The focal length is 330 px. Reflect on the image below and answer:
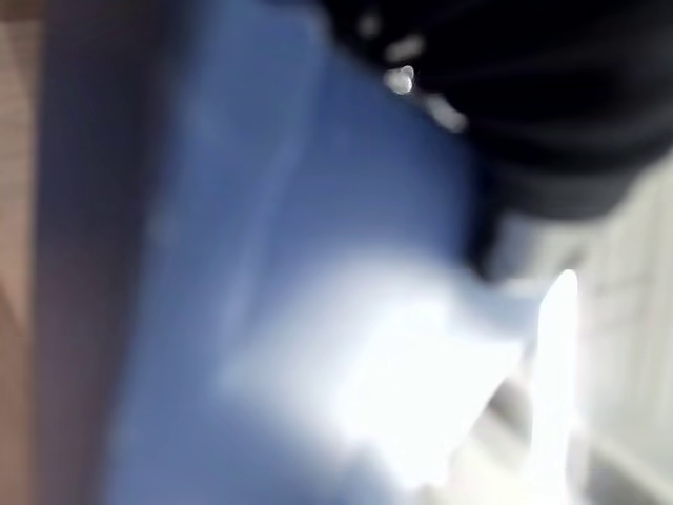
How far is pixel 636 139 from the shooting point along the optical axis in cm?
6.6

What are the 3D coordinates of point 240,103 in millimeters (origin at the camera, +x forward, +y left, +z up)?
(59, 18, 30)

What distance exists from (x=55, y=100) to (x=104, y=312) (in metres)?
0.057

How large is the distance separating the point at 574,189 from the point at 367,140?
0.164ft

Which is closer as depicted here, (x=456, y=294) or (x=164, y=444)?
(x=164, y=444)

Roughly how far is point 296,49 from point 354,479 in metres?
0.155

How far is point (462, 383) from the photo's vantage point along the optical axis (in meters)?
0.124

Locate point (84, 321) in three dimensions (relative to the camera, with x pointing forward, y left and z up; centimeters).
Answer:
(9.8, 7.7, -1.5)

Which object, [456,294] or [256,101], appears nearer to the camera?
[256,101]

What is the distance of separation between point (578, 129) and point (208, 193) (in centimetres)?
7.5

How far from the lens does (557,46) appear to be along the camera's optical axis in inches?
2.44

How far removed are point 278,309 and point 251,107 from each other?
4.1 centimetres

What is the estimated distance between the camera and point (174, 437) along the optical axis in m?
0.070

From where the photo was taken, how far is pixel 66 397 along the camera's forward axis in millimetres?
104

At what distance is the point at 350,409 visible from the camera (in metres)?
0.094

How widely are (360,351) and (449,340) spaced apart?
36 millimetres

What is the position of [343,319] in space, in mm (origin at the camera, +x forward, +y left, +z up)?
(81, 0, -12)

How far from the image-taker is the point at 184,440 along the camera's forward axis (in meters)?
0.070

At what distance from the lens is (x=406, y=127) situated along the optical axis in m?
0.077

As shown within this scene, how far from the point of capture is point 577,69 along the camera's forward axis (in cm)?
6.4
